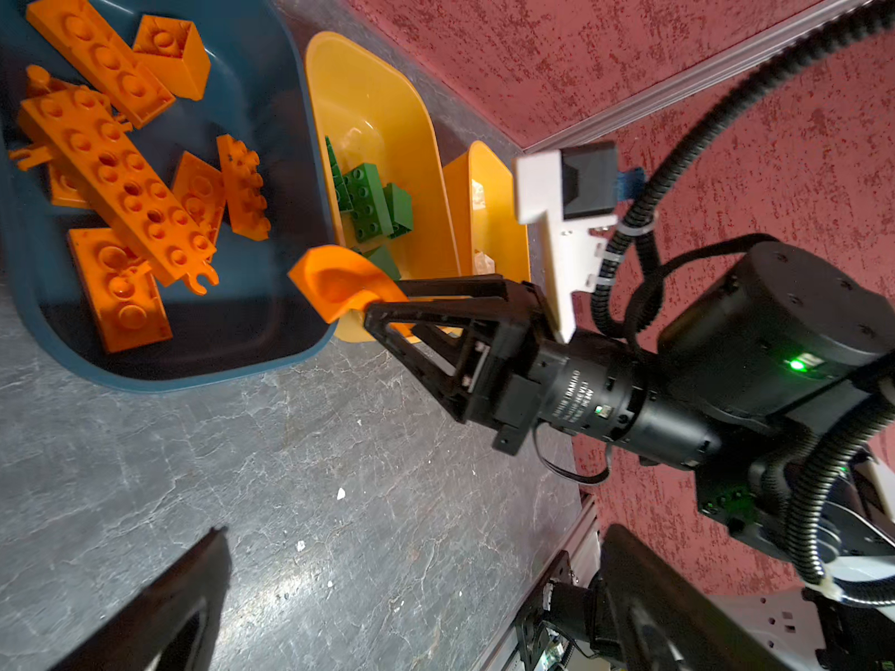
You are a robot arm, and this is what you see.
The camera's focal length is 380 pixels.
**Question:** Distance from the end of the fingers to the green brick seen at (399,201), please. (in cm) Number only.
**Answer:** 34.5

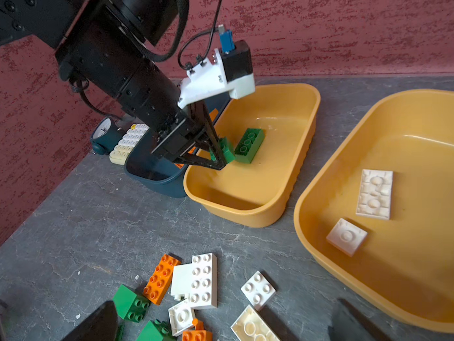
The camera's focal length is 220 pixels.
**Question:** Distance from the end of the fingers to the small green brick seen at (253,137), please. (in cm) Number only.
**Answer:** 34.2

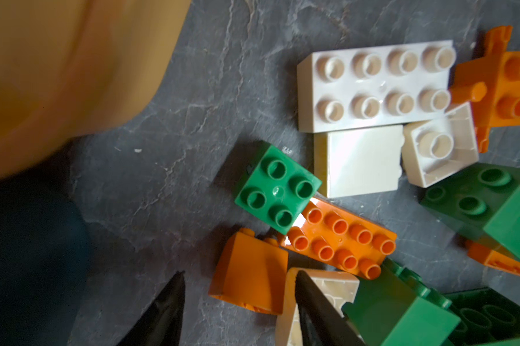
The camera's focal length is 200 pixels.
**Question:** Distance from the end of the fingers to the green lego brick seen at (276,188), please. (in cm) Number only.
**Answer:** 4.6

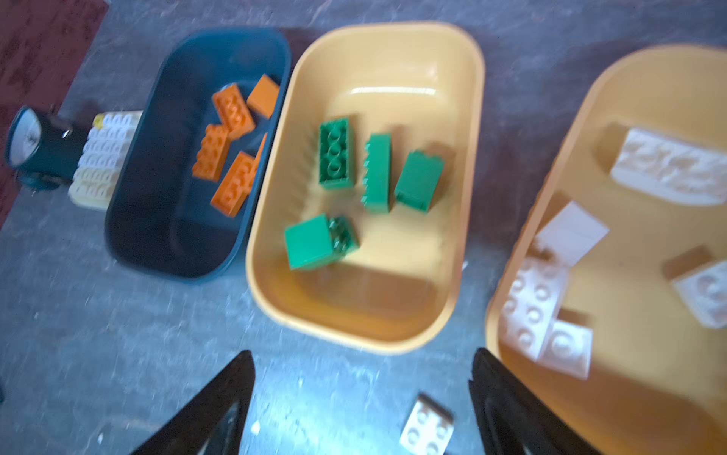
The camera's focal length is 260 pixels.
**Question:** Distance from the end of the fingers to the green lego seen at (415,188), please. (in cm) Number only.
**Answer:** 15.3

